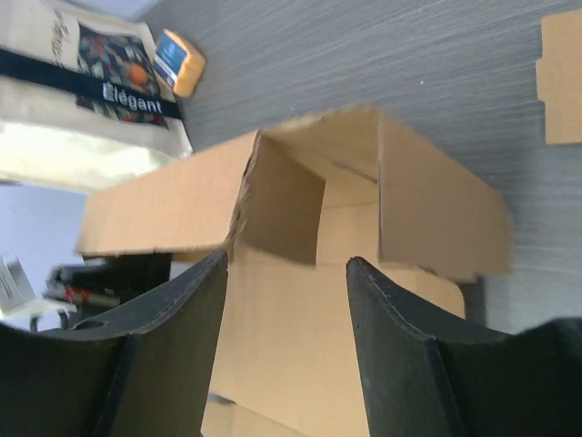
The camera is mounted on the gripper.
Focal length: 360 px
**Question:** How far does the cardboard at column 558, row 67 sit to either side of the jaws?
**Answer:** 16.8 cm to the right

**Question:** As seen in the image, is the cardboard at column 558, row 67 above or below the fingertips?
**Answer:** above

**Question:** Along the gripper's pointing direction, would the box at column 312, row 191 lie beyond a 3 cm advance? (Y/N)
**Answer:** Y

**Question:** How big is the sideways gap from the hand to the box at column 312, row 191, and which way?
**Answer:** 1.4 cm to the right

